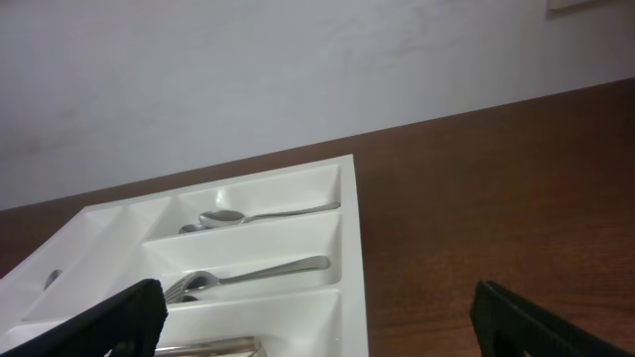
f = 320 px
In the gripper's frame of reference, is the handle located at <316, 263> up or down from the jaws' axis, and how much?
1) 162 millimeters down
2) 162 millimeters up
1) 162 millimeters down
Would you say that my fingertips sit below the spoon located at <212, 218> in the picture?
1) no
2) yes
2) yes
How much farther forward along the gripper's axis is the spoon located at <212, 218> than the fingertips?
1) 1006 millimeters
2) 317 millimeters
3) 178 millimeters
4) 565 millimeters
2) 317 millimeters
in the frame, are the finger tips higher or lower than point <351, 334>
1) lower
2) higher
2) higher
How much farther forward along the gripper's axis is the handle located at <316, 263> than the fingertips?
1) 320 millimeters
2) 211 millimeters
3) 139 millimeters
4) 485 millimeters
2) 211 millimeters
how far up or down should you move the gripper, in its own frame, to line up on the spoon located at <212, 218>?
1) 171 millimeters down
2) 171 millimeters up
1) 171 millimeters down
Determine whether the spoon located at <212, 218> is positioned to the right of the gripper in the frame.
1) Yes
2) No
2) No
